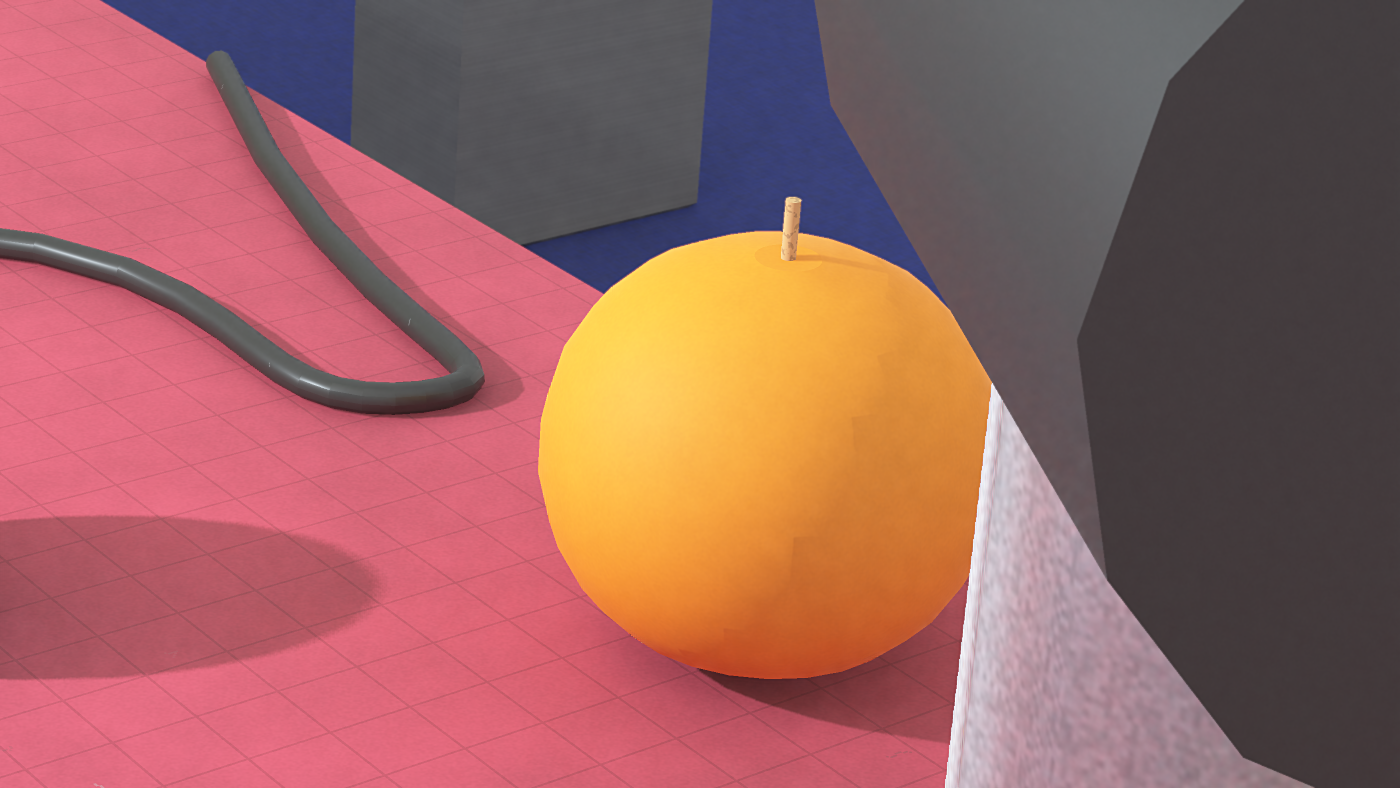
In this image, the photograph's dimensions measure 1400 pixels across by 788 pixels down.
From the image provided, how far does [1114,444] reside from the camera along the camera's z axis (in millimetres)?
303

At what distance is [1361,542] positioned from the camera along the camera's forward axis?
1.021ft

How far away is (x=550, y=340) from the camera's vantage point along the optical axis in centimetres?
73.3

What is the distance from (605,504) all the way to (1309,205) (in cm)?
29.8

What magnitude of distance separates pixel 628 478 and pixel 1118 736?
233mm

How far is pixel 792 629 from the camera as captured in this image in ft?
1.919

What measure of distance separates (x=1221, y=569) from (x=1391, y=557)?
15 mm

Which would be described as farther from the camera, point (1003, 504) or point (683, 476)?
point (683, 476)

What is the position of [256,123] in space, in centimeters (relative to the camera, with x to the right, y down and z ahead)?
(-9.8, -6.0, 81.2)

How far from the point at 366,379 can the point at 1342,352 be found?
424 millimetres

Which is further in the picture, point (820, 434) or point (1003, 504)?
point (820, 434)

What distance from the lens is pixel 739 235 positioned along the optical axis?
0.609 meters

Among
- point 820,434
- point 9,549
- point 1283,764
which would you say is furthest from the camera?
point 9,549

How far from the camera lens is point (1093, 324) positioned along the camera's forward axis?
29.8cm

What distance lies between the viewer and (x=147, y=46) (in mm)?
868

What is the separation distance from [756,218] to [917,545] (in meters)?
1.961

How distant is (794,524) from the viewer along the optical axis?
1.886ft

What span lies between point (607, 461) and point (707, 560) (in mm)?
23

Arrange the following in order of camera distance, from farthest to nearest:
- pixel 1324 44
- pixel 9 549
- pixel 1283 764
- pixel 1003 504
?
pixel 9 549, pixel 1003 504, pixel 1283 764, pixel 1324 44

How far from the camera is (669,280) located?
1.952ft

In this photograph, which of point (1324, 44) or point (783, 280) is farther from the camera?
point (783, 280)

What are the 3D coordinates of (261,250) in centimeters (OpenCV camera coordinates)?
(-9.1, -3.0, 76.3)

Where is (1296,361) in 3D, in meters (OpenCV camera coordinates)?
(0.049, -0.003, 0.302)
